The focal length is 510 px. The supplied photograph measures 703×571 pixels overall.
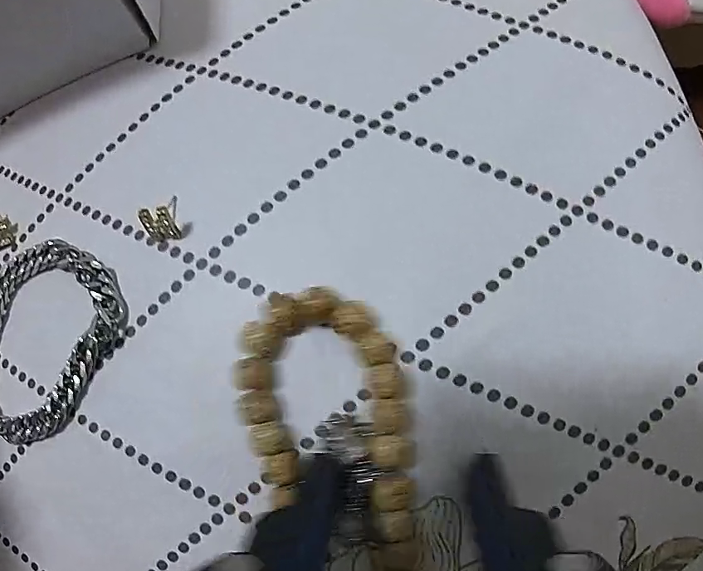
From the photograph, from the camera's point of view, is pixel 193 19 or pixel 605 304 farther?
pixel 193 19

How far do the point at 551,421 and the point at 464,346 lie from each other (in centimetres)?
3.0

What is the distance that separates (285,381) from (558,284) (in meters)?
0.077

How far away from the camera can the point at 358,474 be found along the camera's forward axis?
123 millimetres

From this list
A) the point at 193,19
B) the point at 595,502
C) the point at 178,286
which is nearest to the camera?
the point at 595,502

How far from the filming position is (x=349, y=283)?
13.4cm

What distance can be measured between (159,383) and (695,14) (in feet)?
2.009

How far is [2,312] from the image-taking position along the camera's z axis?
145 mm

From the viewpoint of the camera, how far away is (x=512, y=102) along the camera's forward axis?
141 mm

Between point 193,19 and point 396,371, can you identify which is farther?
point 193,19

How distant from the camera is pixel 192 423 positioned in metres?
0.131

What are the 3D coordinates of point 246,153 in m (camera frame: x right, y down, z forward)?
(-0.031, -0.039, 0.146)

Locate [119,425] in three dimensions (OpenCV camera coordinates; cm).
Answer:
(-6.7, 3.8, 13.3)

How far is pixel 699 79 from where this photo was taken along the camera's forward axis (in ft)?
1.934

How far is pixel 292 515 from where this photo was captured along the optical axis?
93mm

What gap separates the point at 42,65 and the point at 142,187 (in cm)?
6.9

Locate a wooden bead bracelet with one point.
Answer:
(321,371)

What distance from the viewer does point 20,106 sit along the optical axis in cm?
16.4

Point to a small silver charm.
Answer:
(352, 439)
